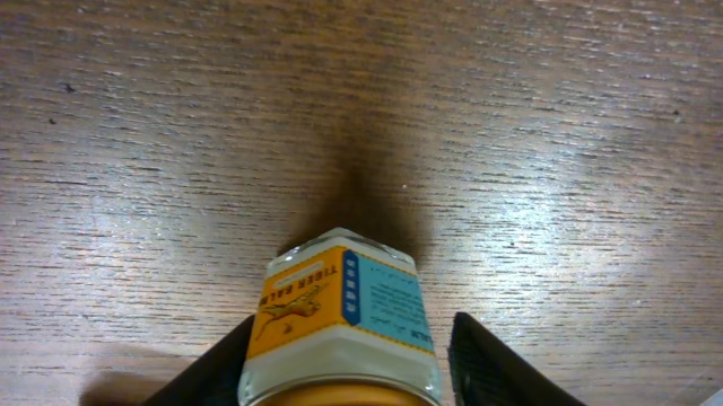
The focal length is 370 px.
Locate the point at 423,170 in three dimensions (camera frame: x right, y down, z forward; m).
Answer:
(0.014, -0.008, 0.087)

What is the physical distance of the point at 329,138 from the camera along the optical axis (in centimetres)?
8.2

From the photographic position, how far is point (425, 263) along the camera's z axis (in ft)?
0.338

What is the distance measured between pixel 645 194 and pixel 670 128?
0.018 meters

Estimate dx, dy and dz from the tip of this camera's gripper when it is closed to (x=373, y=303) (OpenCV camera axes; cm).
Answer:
(0.3, -1.3, -1.9)

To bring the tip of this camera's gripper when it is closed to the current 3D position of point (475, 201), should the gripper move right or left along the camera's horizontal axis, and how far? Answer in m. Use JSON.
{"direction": "right", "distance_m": 0.029}

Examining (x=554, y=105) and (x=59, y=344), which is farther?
(x=59, y=344)

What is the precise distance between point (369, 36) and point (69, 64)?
6.0 cm

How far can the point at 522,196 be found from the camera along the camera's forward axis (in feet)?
0.300

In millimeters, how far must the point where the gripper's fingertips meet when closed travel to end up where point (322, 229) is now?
29

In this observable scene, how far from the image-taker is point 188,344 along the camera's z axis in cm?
12.0

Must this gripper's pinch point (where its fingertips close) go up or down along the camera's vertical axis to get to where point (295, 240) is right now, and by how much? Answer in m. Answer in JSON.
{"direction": "up", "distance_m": 0.024}

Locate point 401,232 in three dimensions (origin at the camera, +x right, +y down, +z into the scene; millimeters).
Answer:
(10, 8, 97)

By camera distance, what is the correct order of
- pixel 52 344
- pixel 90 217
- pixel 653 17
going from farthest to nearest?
pixel 52 344 → pixel 90 217 → pixel 653 17

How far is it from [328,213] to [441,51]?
46 mm

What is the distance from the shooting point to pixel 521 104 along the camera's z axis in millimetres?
79

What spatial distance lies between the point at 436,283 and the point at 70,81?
100 millimetres

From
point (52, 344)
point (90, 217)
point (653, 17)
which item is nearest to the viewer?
point (653, 17)

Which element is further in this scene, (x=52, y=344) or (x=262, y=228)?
(x=52, y=344)

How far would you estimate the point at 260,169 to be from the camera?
86 mm

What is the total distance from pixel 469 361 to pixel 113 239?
9.3cm

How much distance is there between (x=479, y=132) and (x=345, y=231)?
0.041 m

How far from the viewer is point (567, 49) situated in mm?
73

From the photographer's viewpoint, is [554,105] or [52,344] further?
[52,344]

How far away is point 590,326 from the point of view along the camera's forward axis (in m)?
0.121

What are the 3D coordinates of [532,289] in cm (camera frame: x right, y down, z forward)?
(5.1, 2.6, 11.0)

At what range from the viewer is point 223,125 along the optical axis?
80 millimetres
